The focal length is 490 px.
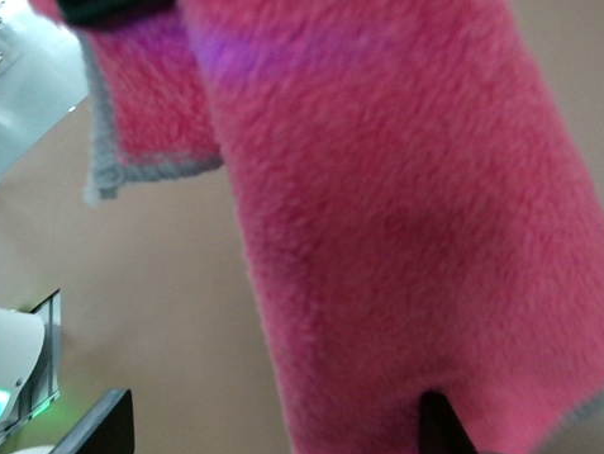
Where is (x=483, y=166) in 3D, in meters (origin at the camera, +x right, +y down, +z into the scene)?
(0.042, -0.014, 0.113)

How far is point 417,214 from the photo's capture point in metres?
0.12

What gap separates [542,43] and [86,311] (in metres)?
0.63

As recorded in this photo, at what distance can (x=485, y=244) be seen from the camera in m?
0.12

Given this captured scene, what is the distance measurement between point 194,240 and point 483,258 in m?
0.52

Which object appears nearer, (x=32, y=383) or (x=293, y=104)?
(x=293, y=104)

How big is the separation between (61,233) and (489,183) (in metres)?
0.84

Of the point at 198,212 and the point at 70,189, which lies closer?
the point at 198,212

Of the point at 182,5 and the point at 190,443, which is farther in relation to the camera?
the point at 190,443

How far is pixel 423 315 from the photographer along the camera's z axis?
13.2 centimetres

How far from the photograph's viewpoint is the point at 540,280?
0.417ft

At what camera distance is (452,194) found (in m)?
0.12

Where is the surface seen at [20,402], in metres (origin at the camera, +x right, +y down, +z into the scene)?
(-0.362, 0.226, 0.635)

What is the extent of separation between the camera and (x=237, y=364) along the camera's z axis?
0.48 metres

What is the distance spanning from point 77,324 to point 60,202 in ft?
1.05

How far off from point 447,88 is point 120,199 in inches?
29.12

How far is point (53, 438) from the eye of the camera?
568mm

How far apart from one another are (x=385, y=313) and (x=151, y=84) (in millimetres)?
80

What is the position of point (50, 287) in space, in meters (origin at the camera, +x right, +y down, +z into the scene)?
(-0.382, 0.091, 0.749)

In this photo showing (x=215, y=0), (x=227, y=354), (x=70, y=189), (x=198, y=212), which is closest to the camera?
(x=215, y=0)

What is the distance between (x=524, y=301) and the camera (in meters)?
0.13

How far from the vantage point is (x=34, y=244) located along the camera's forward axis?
0.86 meters

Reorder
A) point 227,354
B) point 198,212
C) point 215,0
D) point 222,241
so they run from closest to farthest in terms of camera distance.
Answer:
point 215,0, point 227,354, point 222,241, point 198,212
